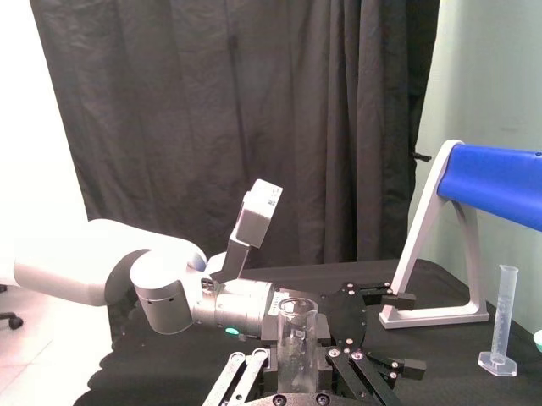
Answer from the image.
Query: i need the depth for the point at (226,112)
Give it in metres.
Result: about 1.138 metres
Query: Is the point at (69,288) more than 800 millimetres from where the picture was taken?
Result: no
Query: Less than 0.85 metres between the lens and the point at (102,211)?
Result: no
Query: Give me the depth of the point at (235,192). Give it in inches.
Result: about 47.6 inches
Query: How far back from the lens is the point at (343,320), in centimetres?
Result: about 32.3 centimetres
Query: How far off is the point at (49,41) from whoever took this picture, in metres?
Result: about 1.116 metres
